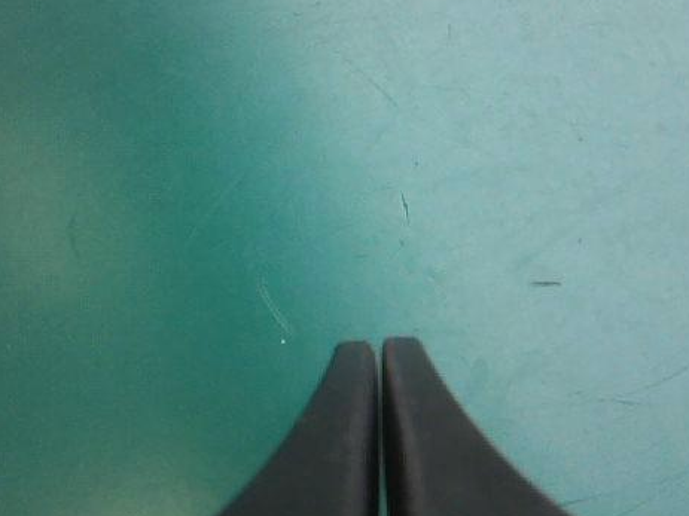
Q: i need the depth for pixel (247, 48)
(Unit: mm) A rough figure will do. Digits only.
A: 270
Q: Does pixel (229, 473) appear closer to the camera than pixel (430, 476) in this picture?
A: no
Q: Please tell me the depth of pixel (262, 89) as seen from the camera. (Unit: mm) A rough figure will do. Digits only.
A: 264
